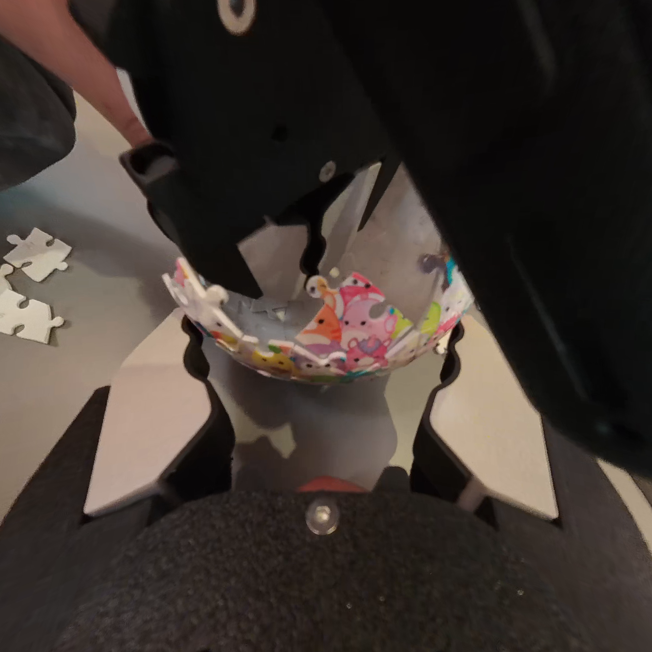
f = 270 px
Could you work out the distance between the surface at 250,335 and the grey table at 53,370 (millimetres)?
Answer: 141 millimeters
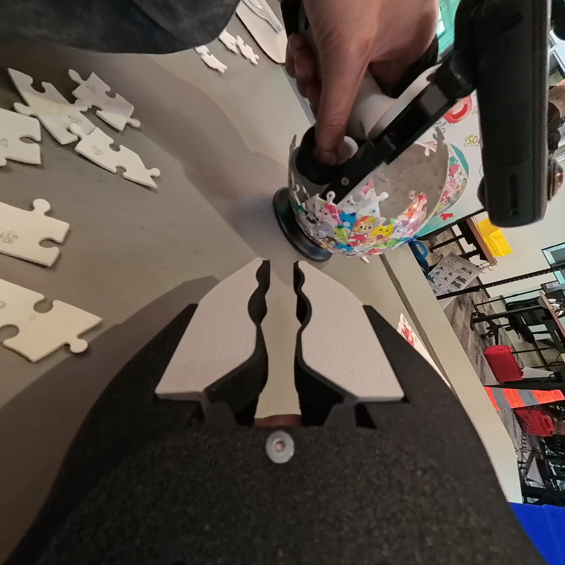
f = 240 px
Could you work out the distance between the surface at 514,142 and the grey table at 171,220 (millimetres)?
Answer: 195 millimeters
